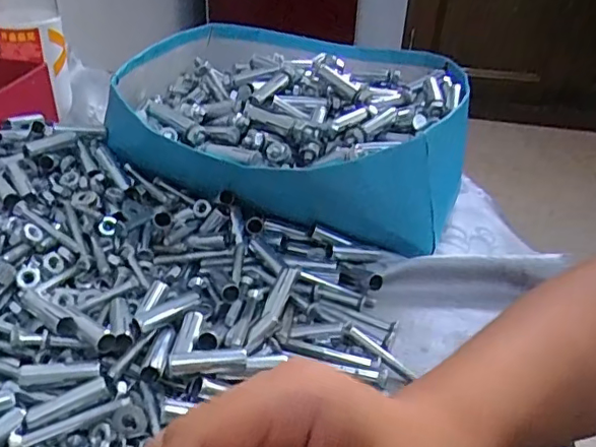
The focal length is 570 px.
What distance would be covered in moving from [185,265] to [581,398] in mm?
237

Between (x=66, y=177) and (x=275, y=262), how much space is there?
0.164m

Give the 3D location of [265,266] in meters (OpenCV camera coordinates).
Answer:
(-0.022, 0.028, 0.380)

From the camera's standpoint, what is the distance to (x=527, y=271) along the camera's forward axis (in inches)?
15.73

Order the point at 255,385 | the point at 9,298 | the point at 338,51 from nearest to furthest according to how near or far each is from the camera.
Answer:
the point at 255,385, the point at 9,298, the point at 338,51

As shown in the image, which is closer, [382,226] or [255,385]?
[255,385]

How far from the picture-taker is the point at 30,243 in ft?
1.143

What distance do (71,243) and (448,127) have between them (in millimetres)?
267

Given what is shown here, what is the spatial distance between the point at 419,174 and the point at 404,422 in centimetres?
22.8

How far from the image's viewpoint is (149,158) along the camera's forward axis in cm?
41.9

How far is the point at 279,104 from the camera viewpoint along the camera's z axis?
0.408 metres

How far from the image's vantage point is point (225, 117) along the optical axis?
1.331 ft

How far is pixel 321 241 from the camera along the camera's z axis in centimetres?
40.3

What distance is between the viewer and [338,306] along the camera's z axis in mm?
367

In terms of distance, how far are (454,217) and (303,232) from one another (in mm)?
134

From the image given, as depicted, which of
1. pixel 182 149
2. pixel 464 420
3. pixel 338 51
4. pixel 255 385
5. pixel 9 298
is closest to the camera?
pixel 255 385

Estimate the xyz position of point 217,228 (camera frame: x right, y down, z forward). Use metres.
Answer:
(-0.057, 0.003, 0.402)

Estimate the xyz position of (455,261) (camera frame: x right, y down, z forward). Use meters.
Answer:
(0.107, 0.026, 0.398)

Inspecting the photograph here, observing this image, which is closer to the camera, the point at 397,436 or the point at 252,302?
the point at 397,436

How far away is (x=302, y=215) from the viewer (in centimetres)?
40.8

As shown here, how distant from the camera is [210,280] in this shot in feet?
1.210

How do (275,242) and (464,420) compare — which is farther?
(275,242)

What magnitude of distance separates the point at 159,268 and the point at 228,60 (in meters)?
0.313
